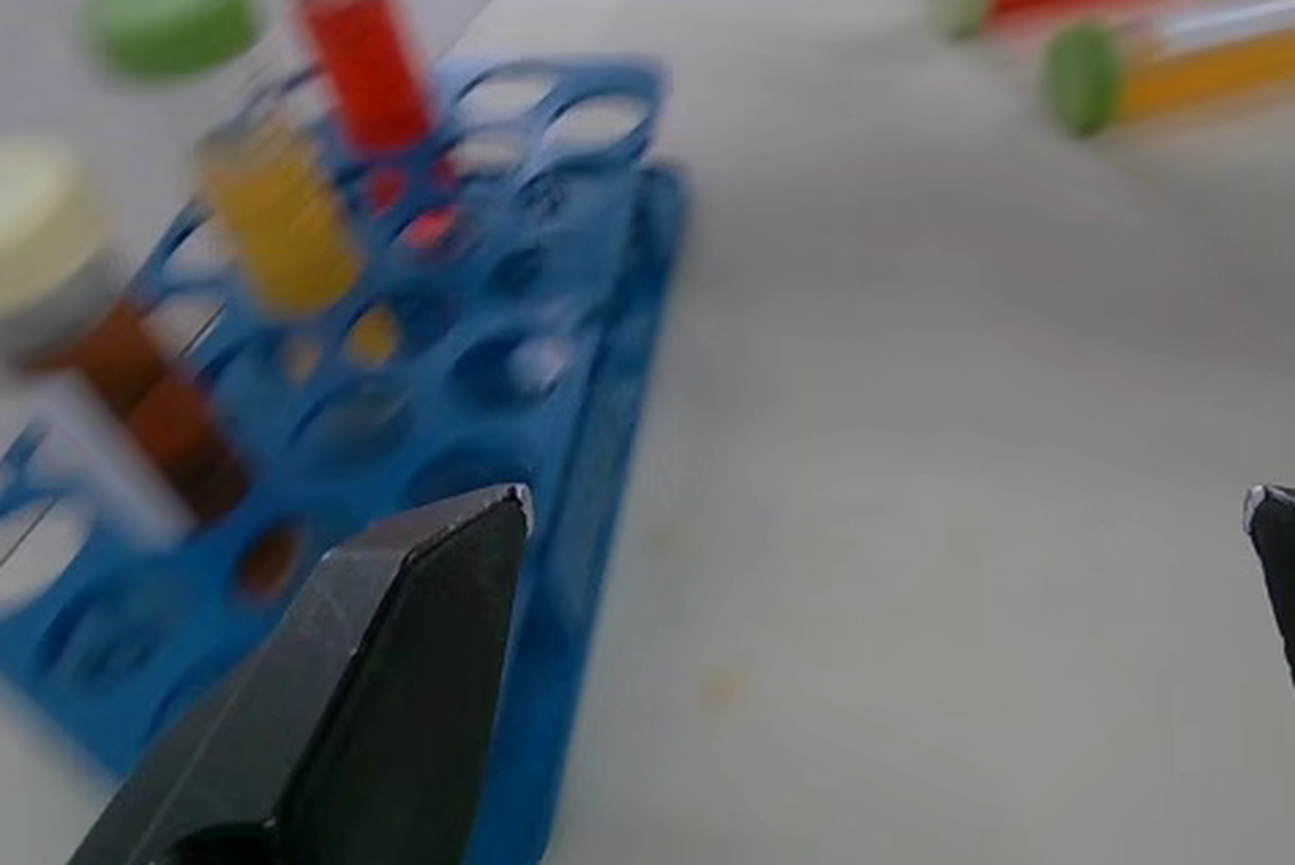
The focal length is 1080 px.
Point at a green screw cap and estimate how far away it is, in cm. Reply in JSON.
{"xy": [1086, 69], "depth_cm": 35.4}
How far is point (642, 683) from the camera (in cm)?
24.7
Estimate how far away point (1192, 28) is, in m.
0.354
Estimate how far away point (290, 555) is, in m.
0.226
